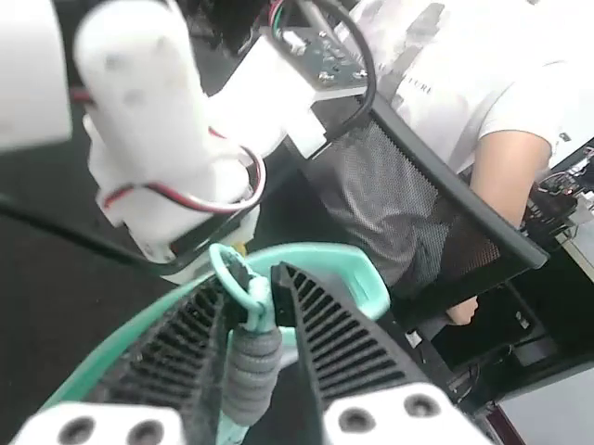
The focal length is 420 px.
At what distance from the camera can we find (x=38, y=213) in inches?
14.16

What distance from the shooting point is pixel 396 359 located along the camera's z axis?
8.8 cm

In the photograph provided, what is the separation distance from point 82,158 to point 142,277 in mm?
146

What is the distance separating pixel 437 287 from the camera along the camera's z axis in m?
0.65

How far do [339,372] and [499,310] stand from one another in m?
1.76

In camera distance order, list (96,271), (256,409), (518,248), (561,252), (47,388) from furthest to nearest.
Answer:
(561,252) → (518,248) → (96,271) → (47,388) → (256,409)

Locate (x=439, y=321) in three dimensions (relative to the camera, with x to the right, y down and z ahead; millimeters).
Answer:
(283, 201, 815)

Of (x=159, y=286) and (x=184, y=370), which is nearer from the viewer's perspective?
(x=184, y=370)

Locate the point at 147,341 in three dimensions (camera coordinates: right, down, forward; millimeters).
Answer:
(-32, 27, 92)

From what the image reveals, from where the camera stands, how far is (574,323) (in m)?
1.46

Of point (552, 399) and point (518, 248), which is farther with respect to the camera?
point (552, 399)

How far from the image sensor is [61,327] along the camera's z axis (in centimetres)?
31.5

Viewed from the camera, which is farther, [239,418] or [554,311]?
[554,311]

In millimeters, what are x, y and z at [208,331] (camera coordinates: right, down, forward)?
(-20, 27, 100)

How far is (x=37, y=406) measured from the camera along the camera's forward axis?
278mm

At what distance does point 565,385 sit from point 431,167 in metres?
1.50

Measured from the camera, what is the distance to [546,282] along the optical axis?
1.49 m

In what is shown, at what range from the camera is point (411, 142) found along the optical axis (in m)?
0.51

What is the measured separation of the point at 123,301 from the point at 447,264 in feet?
1.48

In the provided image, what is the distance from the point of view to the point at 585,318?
1430mm

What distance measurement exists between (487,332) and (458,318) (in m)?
0.94

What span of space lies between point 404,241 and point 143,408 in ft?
1.96

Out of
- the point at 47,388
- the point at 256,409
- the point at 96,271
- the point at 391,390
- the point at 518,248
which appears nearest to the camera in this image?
the point at 391,390
